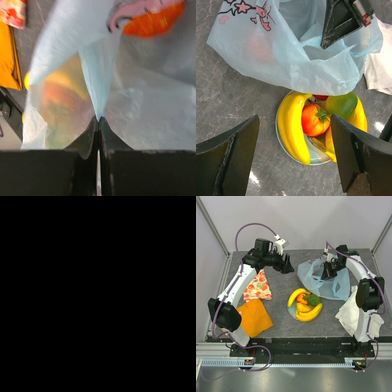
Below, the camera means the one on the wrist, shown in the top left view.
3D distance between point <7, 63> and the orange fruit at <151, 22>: 0.424 m.
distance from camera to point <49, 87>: 0.267 m.
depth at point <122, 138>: 0.302 m.
